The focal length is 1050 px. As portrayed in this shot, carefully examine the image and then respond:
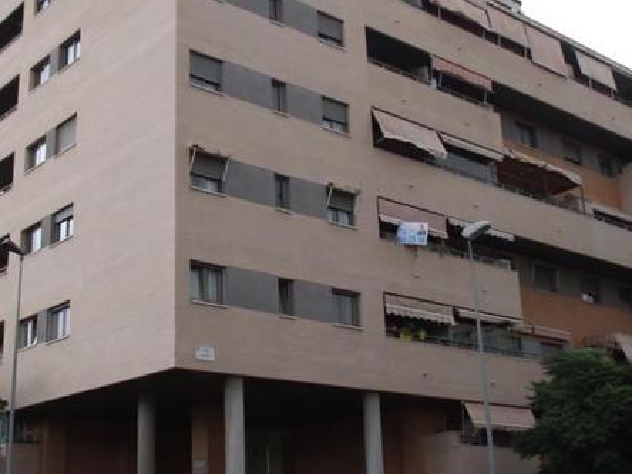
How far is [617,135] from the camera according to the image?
4450 cm

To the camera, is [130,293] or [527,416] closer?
[130,293]

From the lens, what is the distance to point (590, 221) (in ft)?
131

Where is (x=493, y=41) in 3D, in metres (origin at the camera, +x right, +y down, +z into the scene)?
(6.69, -7.38, 40.05)

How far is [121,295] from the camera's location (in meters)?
28.0

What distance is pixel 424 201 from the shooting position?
33785 mm

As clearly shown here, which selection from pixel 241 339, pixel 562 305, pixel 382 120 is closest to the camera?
pixel 241 339

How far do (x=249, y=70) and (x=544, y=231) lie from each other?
13.4 meters

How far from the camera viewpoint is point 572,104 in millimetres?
42474

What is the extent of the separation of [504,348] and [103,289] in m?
13.5

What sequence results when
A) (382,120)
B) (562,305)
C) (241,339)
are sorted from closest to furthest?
(241,339) < (382,120) < (562,305)

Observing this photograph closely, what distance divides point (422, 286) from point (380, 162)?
13.2ft

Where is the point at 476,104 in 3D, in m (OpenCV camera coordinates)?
(5.61, -4.66, 37.23)

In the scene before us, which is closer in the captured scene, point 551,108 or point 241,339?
point 241,339

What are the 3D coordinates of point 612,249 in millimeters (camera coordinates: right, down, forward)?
(11200, 467, 40646)

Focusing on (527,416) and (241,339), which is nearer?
(241,339)

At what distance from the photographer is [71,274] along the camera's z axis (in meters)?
30.3

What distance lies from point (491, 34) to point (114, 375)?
20.8 metres

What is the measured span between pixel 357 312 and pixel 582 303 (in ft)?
44.9

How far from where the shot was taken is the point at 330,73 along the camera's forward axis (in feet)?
107

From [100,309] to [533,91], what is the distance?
2001 centimetres

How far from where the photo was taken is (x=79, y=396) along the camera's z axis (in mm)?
29535

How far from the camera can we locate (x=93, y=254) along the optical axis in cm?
2961
